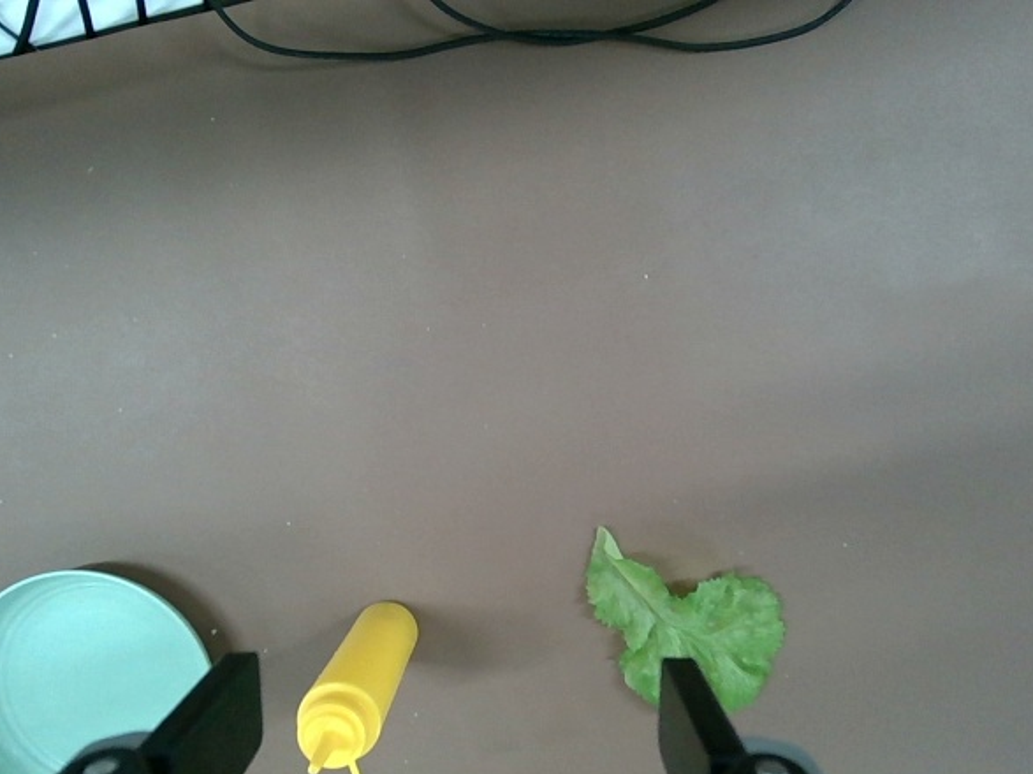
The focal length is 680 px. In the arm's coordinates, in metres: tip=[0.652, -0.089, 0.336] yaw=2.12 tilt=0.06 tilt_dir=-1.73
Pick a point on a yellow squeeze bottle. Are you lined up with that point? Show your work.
Yellow squeeze bottle: pixel (344, 708)
Where the gripper would land: (511, 469)
Error right in the image ~ -0.089 m
Error up in the image ~ -0.112 m
Image right, in the arm's axes = (cos(yaw), sin(yaw)) = (cos(2.12), sin(2.12)) = (-0.522, 0.853)
Image up, in the arm's axes = (-sin(yaw), cos(yaw)) = (-0.853, -0.522)
Move = error right * image right + error up * image up = -0.089 * (-0.522, 0.853) + (-0.112) * (-0.853, -0.522) = (0.142, -0.017) m
Target = tip + move = (0.652, -0.089) + (0.142, -0.017) = (0.794, -0.106) m
Length of the move = sqrt(0.142**2 + (-0.017)**2) = 0.143 m
Lined up (within 0.02 m)? 0.143 >= 0.02, so no
